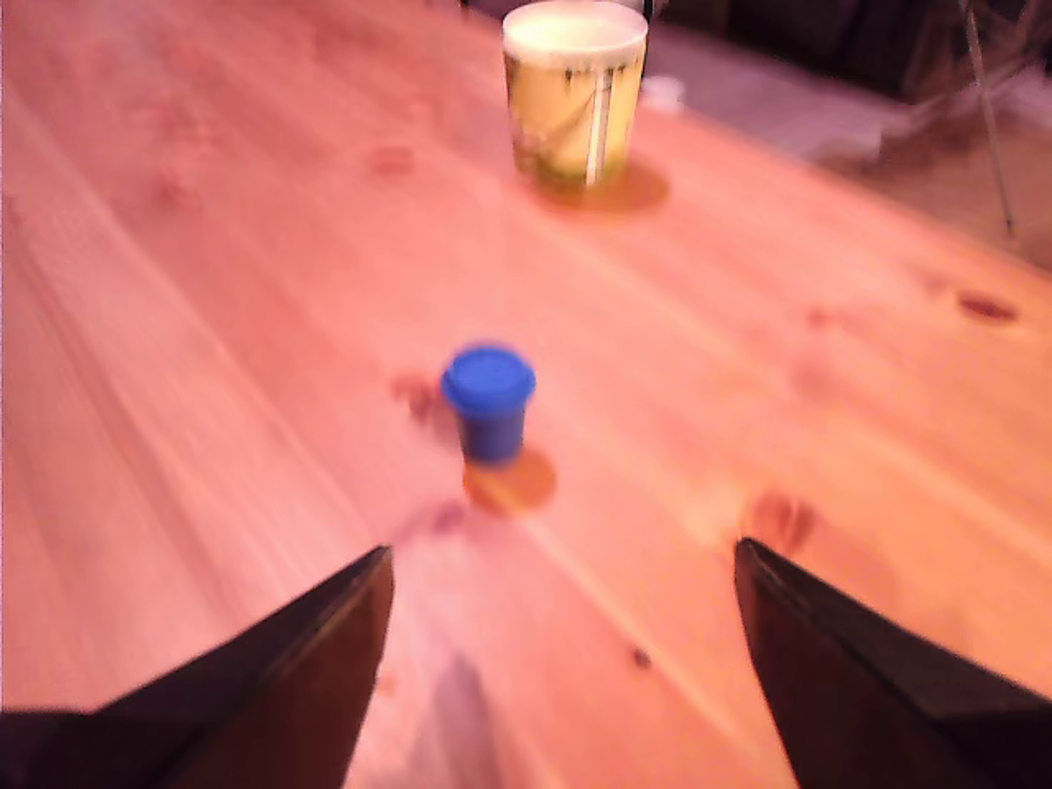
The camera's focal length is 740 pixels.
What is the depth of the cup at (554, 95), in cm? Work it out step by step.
Real size: about 7.5 cm
Edges: (508, 95), (638, 95)
Apparent size = 638 - 508 = 130 px
Depth = focal length * real size / apparent size = 740 * 7.5 / 130 = 42.7 cm
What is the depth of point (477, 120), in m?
0.523
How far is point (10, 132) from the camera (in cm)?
50.6
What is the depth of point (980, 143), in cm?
210.7
